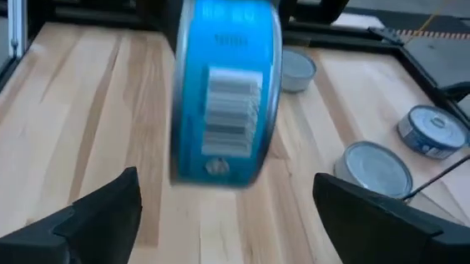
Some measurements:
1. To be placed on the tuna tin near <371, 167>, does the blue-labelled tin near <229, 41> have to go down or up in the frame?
down
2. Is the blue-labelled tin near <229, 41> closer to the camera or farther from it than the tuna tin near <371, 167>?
closer
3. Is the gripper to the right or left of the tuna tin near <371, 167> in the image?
left
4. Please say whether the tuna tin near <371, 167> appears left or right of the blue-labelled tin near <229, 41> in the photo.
right
